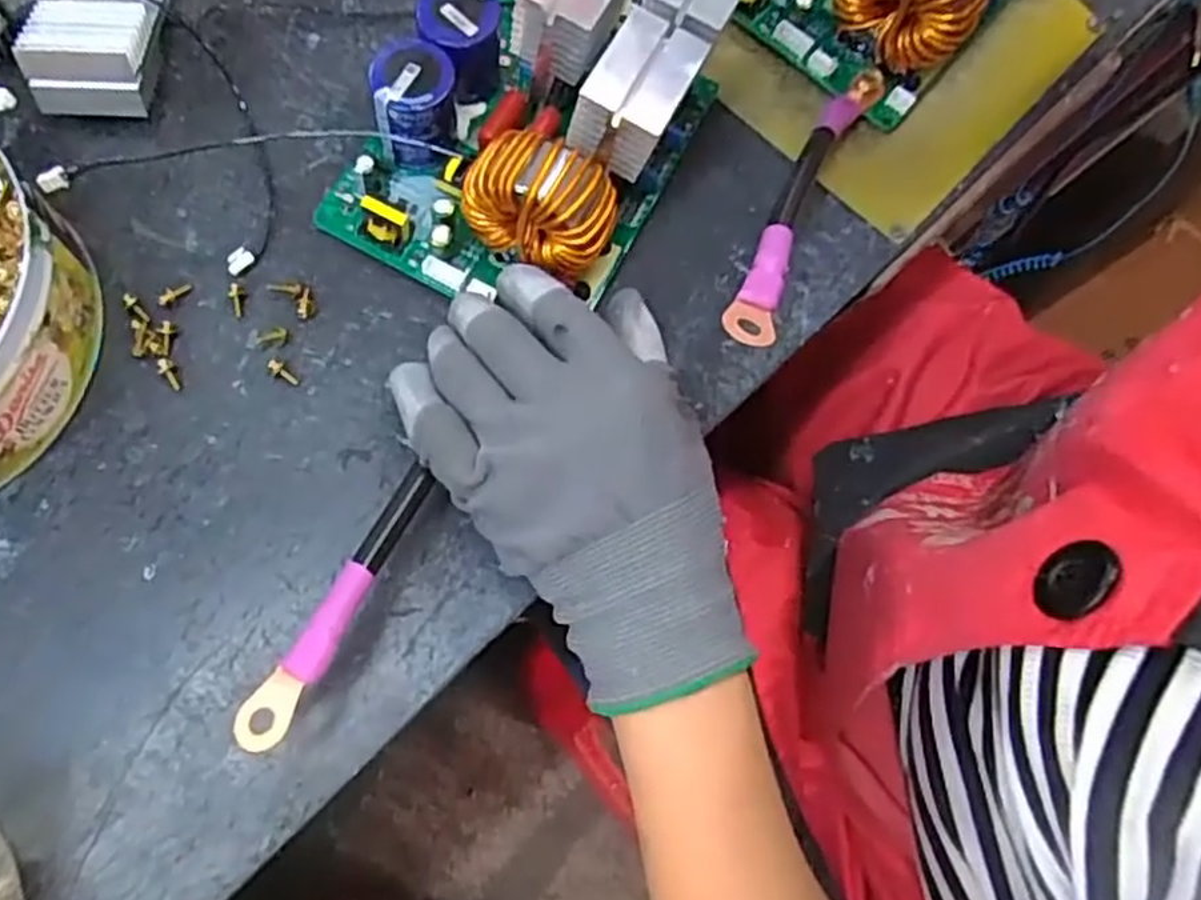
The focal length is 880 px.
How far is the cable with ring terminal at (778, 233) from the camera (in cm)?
34.1
